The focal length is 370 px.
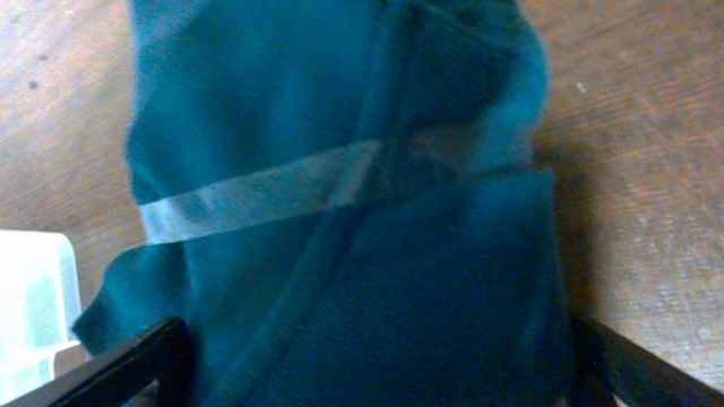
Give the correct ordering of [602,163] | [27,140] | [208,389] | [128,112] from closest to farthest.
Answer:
[208,389] < [602,163] < [128,112] < [27,140]

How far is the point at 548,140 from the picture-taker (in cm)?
10.8

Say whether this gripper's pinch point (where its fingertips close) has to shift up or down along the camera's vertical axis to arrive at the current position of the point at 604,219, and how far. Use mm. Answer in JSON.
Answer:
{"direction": "up", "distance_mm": 30}

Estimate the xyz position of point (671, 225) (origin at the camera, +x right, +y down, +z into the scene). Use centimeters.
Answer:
(8.1, 0.6, 9.4)

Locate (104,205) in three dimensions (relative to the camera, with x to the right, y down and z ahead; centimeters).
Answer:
(-14.4, 0.2, 20.7)

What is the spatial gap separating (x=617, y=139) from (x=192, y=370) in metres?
0.125

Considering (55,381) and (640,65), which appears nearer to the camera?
(55,381)

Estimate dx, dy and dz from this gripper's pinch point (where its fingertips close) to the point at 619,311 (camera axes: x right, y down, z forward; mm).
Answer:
(71, -5, 4)

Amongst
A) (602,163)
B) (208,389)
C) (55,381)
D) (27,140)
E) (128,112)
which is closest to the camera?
(55,381)

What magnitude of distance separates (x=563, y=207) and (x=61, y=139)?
28.1 cm

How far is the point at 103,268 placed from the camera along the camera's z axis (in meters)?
0.204

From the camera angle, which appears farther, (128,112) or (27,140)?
(27,140)

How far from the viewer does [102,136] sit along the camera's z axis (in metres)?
0.211

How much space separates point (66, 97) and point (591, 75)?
284 mm

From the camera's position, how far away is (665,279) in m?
0.094

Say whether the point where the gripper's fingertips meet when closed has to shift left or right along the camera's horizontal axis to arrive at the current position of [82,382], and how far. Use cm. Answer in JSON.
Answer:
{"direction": "left", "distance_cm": 4.6}

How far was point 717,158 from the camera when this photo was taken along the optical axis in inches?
3.59

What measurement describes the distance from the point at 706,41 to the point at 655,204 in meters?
0.043

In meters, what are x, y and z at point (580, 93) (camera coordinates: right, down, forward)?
(0.064, -0.031, 0.105)

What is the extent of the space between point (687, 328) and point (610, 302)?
0.017m

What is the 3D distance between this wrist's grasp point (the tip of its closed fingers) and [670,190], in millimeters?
90

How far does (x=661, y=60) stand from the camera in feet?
0.318

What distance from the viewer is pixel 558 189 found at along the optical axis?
4.19 inches

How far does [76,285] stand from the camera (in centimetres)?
21.5

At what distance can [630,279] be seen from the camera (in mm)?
98
